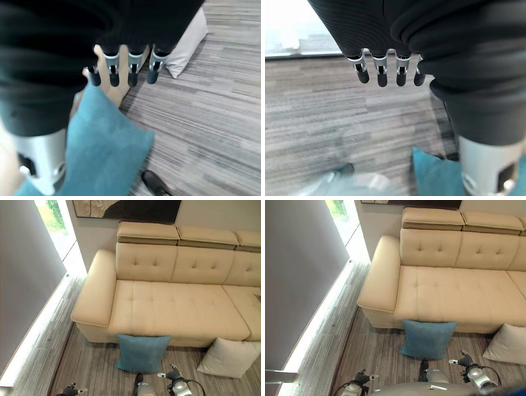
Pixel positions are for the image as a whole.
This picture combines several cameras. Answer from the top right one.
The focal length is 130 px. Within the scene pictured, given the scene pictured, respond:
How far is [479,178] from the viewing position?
62mm

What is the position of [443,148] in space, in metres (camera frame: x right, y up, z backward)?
(0.221, -0.214, -0.634)

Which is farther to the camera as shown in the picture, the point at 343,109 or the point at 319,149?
the point at 343,109

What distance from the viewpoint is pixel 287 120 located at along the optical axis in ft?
1.736

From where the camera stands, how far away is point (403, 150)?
58.9 cm

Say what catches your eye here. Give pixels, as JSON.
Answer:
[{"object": "blue cushion", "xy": [436, 175]}]

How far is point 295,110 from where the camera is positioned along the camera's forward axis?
0.547 meters

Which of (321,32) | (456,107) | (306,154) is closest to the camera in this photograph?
(456,107)

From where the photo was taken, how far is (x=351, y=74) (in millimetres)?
650

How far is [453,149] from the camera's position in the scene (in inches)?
25.34

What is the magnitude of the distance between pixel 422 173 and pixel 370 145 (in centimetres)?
24.3

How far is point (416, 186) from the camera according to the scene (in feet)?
1.814

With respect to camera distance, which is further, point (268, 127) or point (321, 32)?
point (321, 32)

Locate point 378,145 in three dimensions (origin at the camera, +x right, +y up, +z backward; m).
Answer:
(-0.091, -0.179, -0.573)

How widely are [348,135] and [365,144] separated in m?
0.085

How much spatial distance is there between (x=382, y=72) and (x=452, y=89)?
12.5 centimetres

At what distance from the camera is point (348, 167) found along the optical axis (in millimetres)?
513

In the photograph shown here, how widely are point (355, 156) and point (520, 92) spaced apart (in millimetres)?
586
